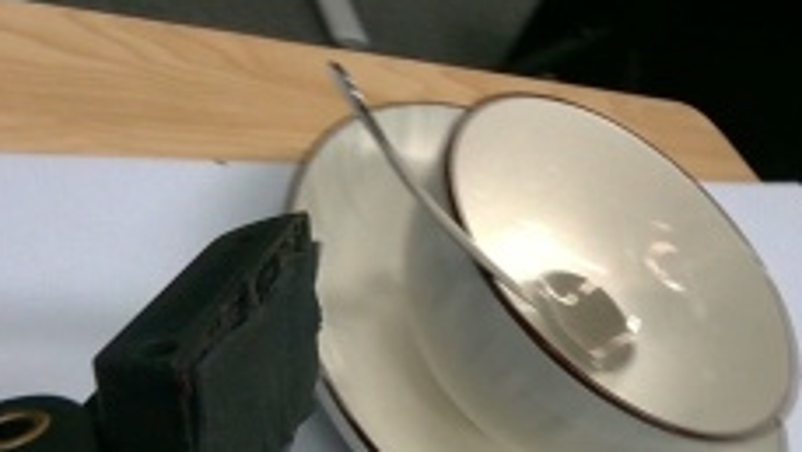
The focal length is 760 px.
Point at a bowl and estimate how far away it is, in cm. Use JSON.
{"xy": [572, 201], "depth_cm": 24.2}
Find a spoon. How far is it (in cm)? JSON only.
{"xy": [572, 303], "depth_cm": 23.5}
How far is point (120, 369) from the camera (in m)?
0.064
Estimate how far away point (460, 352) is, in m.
0.177
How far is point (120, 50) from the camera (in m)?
0.287
